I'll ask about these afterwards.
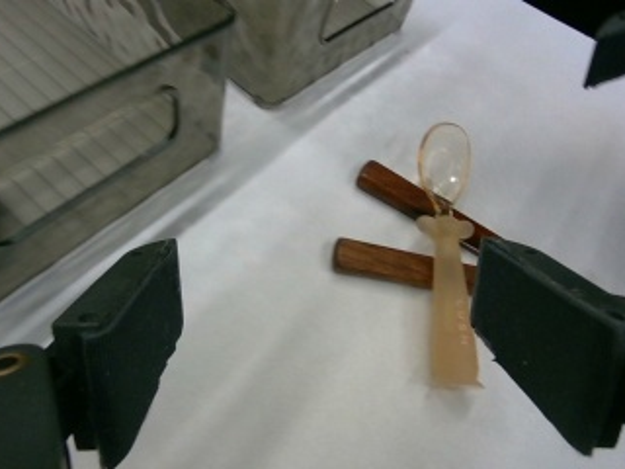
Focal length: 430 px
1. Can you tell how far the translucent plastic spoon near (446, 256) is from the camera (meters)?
0.198
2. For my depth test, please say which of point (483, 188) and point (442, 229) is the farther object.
point (483, 188)
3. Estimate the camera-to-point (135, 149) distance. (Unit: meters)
0.164
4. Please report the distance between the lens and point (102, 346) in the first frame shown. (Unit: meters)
0.063
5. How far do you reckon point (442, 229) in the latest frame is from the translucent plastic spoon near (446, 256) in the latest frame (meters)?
0.013
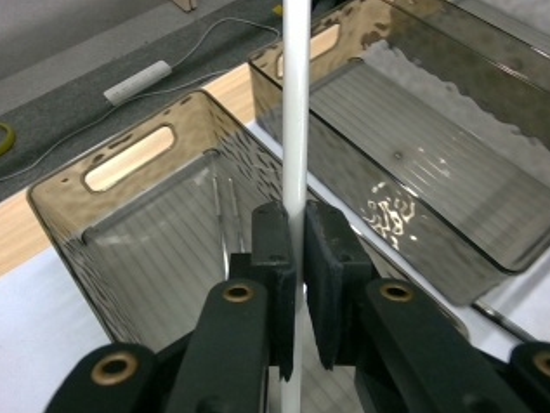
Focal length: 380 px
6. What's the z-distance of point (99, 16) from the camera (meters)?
1.645
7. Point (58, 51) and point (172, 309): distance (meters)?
1.657
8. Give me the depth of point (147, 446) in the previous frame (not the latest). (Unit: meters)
0.150
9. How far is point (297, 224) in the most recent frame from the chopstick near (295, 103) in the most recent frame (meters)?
0.030
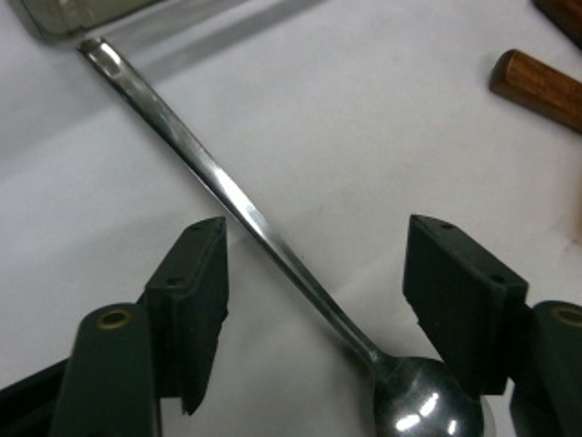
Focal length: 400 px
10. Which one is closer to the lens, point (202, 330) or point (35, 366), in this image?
point (202, 330)
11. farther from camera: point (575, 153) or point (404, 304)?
point (575, 153)
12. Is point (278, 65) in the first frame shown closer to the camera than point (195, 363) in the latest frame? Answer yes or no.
No.
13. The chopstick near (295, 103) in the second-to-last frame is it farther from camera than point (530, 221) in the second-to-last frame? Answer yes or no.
No.
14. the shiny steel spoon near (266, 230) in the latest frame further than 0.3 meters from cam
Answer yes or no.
No.
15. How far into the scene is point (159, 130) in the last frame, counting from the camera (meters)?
0.123
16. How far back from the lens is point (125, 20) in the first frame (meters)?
0.212
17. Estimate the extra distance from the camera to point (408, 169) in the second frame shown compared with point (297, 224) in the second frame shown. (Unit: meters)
0.255
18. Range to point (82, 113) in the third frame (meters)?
0.121
